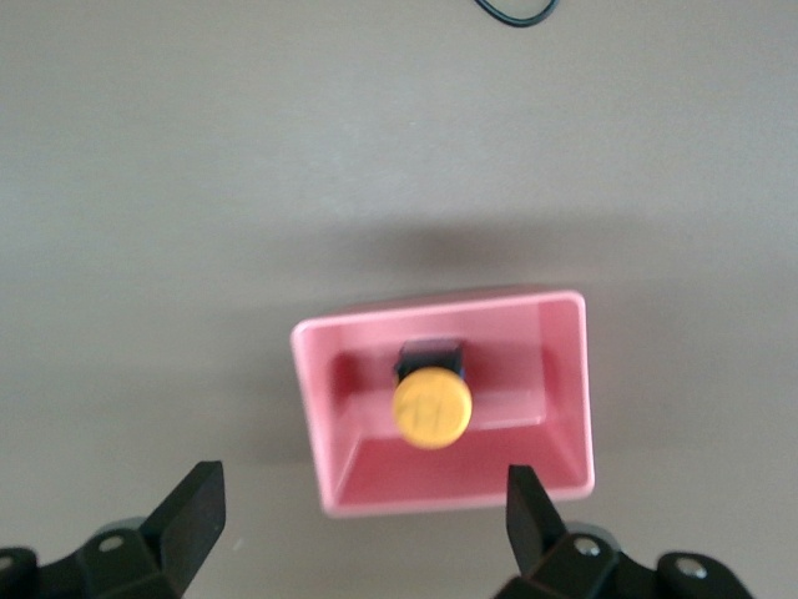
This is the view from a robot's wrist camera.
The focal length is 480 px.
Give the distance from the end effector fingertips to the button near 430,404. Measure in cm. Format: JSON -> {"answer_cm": 7.8}
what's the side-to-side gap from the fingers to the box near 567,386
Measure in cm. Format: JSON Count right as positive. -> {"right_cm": 10.7}
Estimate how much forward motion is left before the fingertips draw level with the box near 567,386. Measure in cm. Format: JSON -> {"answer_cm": 11.2}
